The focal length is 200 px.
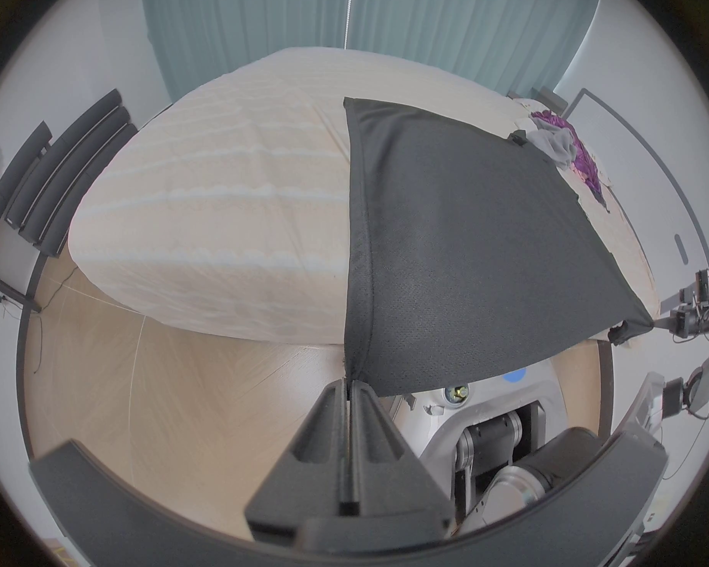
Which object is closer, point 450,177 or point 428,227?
point 428,227

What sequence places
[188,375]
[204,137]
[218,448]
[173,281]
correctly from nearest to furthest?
1. [173,281]
2. [204,137]
3. [218,448]
4. [188,375]

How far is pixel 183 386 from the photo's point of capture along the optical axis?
436mm

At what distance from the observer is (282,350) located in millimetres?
511

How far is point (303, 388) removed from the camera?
1.572 ft

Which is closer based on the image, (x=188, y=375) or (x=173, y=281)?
(x=173, y=281)

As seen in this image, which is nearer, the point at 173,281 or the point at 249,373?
the point at 173,281

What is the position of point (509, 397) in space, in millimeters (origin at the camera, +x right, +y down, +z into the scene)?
(297, 215, 289)

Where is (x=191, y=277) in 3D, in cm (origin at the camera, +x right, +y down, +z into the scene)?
(-17.0, -0.6, 17.0)

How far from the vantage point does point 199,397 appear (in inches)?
17.10

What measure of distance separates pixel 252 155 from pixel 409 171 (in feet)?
0.637

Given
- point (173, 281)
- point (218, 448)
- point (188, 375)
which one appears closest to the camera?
point (173, 281)

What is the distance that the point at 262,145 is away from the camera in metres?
0.212

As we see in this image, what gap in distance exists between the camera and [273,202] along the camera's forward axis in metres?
0.179

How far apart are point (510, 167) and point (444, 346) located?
369 mm

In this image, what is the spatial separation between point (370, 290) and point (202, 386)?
61.6cm

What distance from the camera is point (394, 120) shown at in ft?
0.912

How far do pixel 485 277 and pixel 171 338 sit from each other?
788 millimetres

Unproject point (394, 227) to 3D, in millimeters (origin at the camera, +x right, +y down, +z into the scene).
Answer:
(37, -52, 180)

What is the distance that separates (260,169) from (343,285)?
163 mm

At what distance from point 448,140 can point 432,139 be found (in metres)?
0.038

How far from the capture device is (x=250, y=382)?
0.467 m

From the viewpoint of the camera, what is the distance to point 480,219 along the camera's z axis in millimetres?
201
